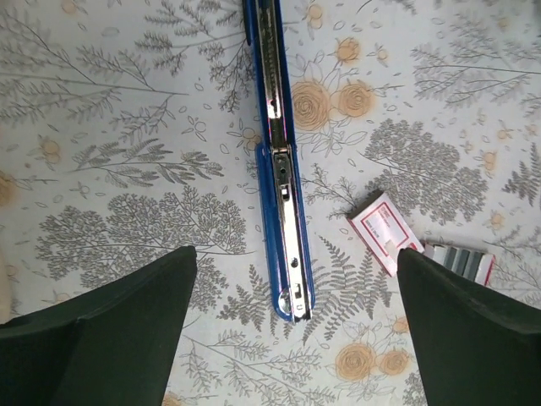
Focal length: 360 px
camera-to-spot at [396, 176] distance: 310mm
depth at the spot at [314, 95]: 290mm
depth reading for the spot at [434, 337]: 104mm
closest to lens, the spot at [499, 232] or the spot at [297, 28]: The spot at [297, 28]
